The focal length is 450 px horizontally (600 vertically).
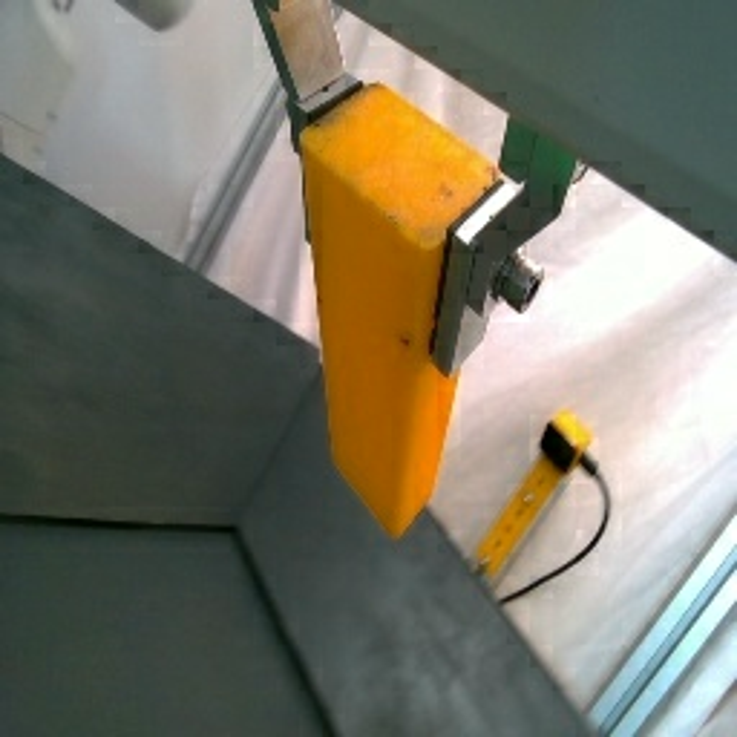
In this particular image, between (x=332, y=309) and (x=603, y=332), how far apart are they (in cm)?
54.7

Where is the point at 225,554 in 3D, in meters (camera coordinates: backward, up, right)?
(-0.498, -0.152, -0.148)

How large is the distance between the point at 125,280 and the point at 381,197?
0.386 meters

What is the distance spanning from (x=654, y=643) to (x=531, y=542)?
15.3 cm

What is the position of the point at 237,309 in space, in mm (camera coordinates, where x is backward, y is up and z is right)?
(-548, 57, -149)

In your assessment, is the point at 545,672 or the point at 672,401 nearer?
the point at 545,672

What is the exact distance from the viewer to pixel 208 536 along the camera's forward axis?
1.638 ft

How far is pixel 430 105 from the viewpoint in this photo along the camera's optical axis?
826 mm

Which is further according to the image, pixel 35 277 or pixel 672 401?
pixel 672 401

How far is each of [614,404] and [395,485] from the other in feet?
1.601

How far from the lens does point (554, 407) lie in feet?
1.971

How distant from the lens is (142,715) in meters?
0.318

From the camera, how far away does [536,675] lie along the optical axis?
0.462m

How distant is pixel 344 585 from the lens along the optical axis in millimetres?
499

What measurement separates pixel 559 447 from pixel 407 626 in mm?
234

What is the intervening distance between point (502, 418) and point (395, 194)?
55.3 centimetres

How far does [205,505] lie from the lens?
495 mm

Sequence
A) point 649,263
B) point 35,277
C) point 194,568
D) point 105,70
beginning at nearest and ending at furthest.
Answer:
point 35,277 < point 194,568 < point 649,263 < point 105,70

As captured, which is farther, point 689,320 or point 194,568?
point 689,320

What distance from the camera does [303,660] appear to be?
1.481 feet

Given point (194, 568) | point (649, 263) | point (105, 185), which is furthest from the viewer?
point (105, 185)

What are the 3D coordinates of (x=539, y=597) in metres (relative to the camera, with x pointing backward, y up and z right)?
(-0.569, -0.215, 0.229)

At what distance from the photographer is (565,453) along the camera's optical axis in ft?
1.711
